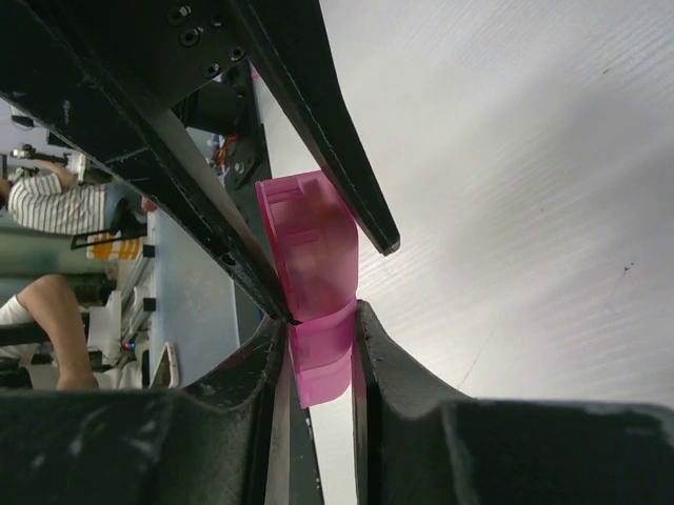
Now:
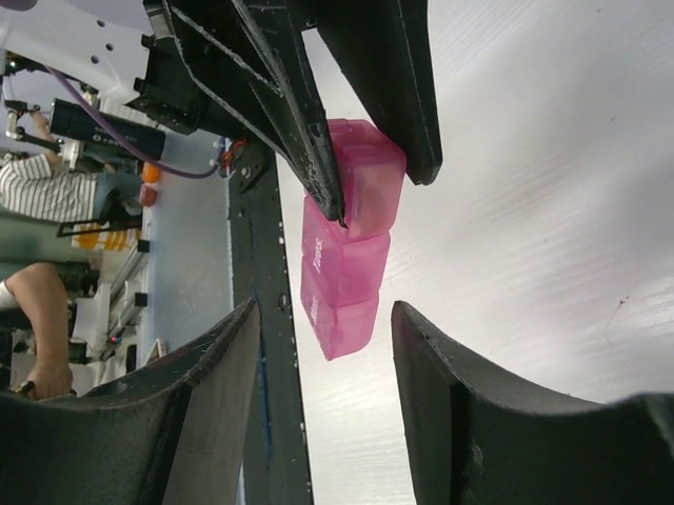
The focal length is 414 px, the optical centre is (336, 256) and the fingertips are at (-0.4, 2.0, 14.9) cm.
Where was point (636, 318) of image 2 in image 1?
[642, 286]
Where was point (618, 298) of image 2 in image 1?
[622, 264]
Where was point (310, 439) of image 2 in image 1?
[316, 434]
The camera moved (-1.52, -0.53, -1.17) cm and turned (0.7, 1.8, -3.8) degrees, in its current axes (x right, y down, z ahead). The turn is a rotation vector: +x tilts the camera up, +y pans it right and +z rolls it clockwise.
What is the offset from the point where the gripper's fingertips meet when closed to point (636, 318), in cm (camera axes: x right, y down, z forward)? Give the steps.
Match in image 1: (642, 286)
Lens distortion: small
Corrected for the turn = (642, 286) rotated by (-0.7, -1.8, 3.8) degrees = (620, 310)
Disparity in x = 620 − 636 = -16 px
Pixels from centre = 620 − 336 = 284 px
Depth = (focal length × move right − pixels from centre × move ahead) ÷ disparity = (414 × (-1.52) − 284 × (-1.17)) ÷ (-16) = (-629.28 − (-332.28)) ÷ (-16) = -297 ÷ (-16) = 18.6 cm
Right of the camera ≈ 13.7 cm
Down from the camera ≈ 2.8 cm
From the fingertips = (right, down, depth) − fingertips = (13.7, 2.8, 18.6) − (-0.4, 2.0, 14.9) = (14.1, 0.8, 3.7) cm
Between the fingers? no
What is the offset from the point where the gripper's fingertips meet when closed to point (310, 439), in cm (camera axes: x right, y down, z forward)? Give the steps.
Match in image 1: (316, 434)
Lens distortion: small
Corrected for the turn = (316, 434) rotated by (-0.7, -1.8, 3.8) degrees = (291, 438)
Disparity in x = 291 − 310 = -19 px
Pixels from centre = 291 − 336 = -45 px
Depth = (focal length × move right − pixels from centre × move ahead) ÷ disparity = (414 × (-1.52) − (-45) × (-1.17)) ÷ (-19) = (-629.28 − 52.65) ÷ (-19) = -681.93 ÷ (-19) = 35.9 cm
Right of the camera = (x − centre x) × depth ÷ focal length = (310 − 336) × 35.9 ÷ 414 = -2.3 cm
Down from the camera = (y − centre y) × depth ÷ focal length = (439 − 256) × 35.9 ÷ 414 = 15.9 cm
From the fingertips = (right, down, depth) − fingertips = (-2.3, 15.9, 35.9) − (-0.4, 2.0, 14.9) = (-1.9, 13.9, 21.0) cm
Between the fingers? no
